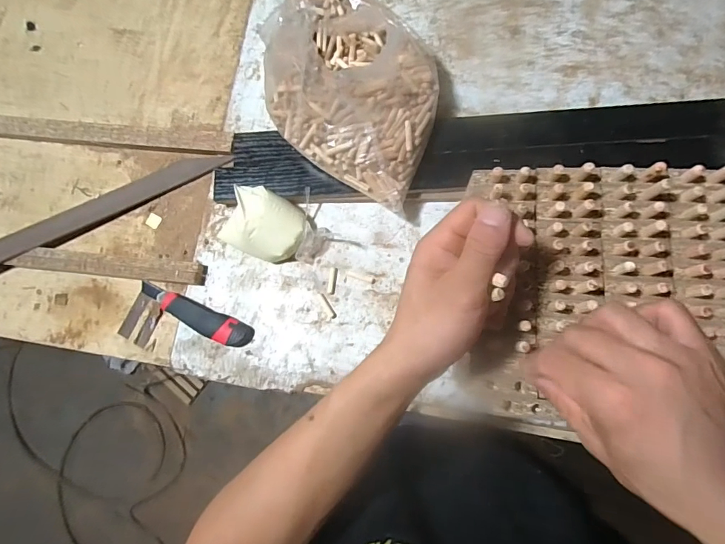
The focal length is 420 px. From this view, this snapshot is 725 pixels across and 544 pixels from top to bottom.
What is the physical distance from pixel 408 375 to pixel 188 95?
0.63 meters

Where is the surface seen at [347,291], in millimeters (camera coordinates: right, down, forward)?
(-21, 29, 616)

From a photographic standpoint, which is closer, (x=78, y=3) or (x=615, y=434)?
(x=615, y=434)

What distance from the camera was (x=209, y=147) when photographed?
649mm

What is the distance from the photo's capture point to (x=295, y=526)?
29.9 centimetres

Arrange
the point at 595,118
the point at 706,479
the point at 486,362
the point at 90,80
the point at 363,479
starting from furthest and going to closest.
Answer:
the point at 90,80
the point at 595,118
the point at 363,479
the point at 486,362
the point at 706,479

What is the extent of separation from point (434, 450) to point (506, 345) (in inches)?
7.87

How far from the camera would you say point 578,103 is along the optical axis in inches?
24.38

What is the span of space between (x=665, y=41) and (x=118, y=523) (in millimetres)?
1829

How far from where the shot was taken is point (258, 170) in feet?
2.05

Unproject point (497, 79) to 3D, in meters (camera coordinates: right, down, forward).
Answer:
(0.204, -0.289, 0.635)

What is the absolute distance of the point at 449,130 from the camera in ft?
1.99

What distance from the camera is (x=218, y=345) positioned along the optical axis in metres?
0.62

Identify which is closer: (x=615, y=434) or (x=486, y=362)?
(x=615, y=434)

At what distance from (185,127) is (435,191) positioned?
1.345 ft

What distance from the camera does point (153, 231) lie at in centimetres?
66.3

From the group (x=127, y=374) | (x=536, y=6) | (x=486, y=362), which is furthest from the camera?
(x=127, y=374)

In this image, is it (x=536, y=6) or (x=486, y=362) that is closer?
(x=486, y=362)

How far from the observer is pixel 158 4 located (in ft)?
2.37

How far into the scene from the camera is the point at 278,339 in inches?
24.25

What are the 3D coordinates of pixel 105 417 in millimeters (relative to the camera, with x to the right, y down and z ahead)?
(-900, 511, 1492)

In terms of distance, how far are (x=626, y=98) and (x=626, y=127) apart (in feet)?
0.29

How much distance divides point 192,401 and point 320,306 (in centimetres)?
103.4
